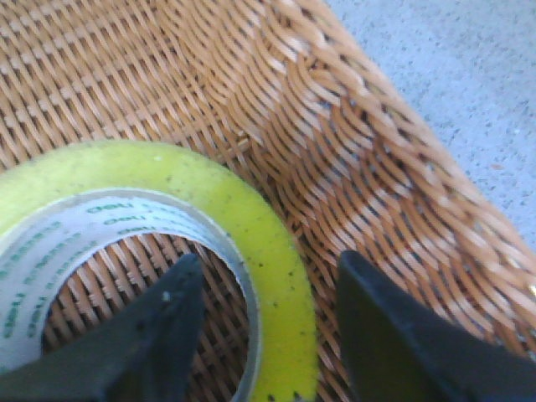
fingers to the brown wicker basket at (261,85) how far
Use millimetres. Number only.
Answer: 85
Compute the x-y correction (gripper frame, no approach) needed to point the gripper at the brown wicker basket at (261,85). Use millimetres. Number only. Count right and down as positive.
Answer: (-1, -51)
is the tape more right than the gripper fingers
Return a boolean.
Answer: False
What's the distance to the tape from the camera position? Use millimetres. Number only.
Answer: 120
